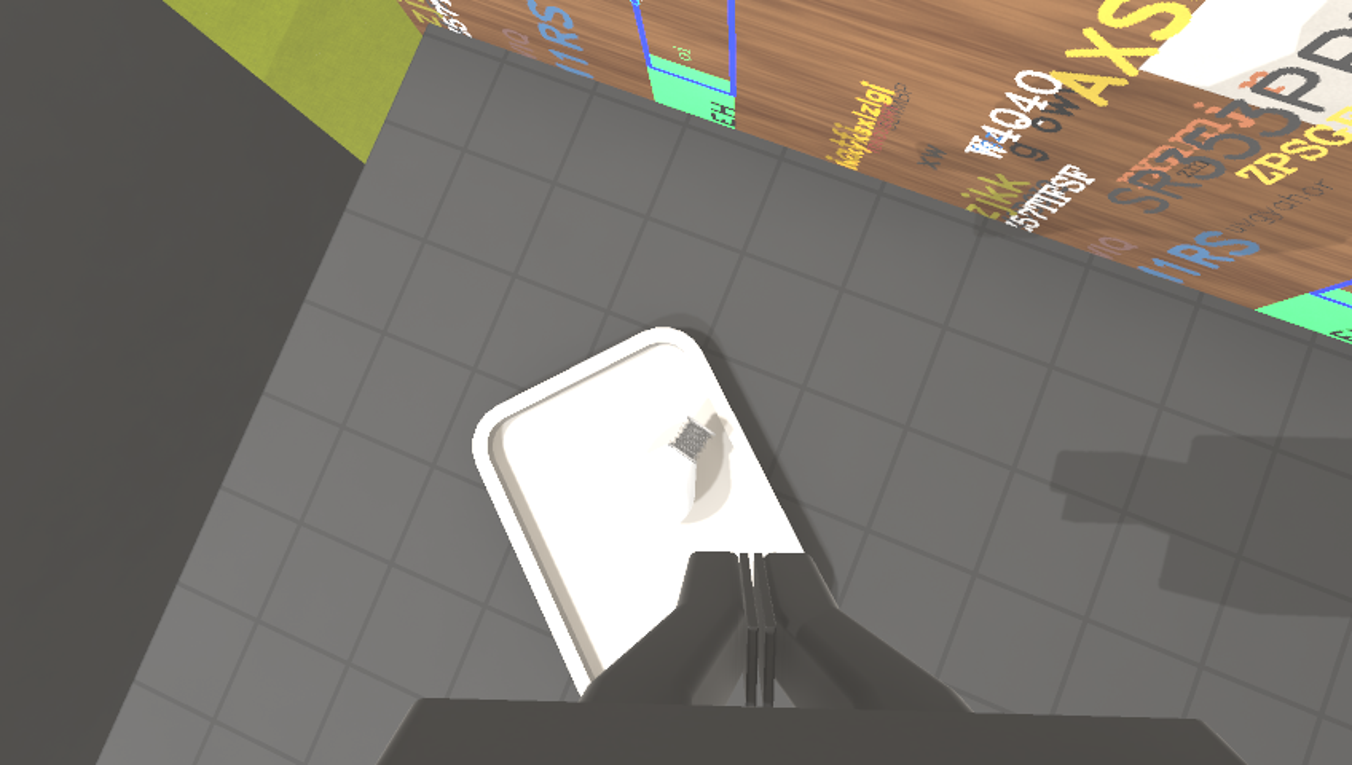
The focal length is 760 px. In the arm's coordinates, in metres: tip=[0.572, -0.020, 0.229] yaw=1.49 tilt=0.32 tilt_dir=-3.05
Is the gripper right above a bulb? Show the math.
Bulb: pixel (664, 482)
Going straight down, the gripper lands at: (745, 525)
Gap right in the picture ≈ -0.030 m
Gap up in the picture ≈ 0.017 m
Picture right, in the arm's axes = (cos(yaw), sin(yaw)) = (cos(1.49), sin(1.49)) = (0.081, 0.997)
Picture up, in the arm's axes = (-sin(yaw), cos(yaw)) = (-0.997, 0.081)
Move = gap right · picture right + gap up · picture up = -0.030 · (0.081, 0.997) + 0.017 · (-0.997, 0.081) = (-0.019, -0.029) m
New position = tip + move = (0.572, -0.020) + (-0.019, -0.029) = (0.553, -0.049) m
Length of the move = √((-0.019)² + (-0.029)²) = 0.035 m
Lined up (within 0.02 m)? 0.035 ≥ 0.02, so no
